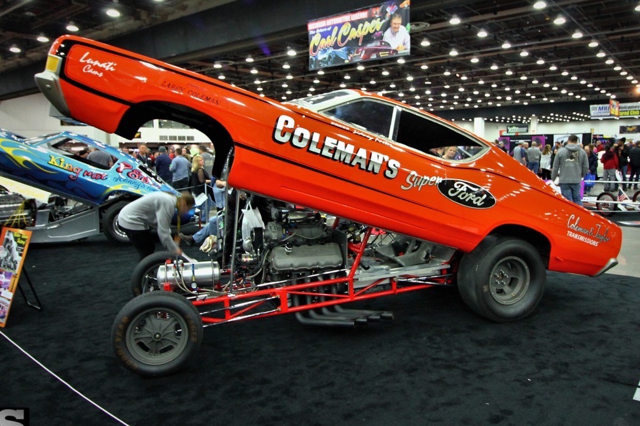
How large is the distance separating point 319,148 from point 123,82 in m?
1.44

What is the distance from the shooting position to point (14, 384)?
3.36 metres

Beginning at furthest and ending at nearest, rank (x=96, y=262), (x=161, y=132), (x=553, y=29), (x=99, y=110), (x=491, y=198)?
(x=161, y=132), (x=553, y=29), (x=96, y=262), (x=491, y=198), (x=99, y=110)

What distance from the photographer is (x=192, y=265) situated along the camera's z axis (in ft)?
12.9

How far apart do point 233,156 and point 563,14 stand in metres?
13.8

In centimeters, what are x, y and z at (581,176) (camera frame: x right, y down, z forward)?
(558, -79, 896)

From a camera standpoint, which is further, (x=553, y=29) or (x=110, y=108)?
(x=553, y=29)

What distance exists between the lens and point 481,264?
3.95m

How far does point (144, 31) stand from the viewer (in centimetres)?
1356

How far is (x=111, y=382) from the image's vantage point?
132 inches

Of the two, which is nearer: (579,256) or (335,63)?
(579,256)

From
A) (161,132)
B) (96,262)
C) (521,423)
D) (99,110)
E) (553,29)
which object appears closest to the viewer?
(521,423)

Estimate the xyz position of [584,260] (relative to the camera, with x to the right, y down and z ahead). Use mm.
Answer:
(2658, 475, 4235)

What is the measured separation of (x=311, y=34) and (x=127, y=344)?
7214mm

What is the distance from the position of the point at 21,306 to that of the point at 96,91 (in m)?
3.29

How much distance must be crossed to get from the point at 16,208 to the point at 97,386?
6.58 m

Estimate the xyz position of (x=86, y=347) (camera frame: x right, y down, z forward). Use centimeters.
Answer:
(-203, 117, 397)

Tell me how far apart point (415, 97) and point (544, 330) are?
102 feet

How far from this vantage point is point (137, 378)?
3399 millimetres

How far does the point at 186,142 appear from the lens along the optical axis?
3693 cm

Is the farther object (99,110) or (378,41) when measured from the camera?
(378,41)

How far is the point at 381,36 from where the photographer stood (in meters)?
7.69

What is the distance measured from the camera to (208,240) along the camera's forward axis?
4.88 metres
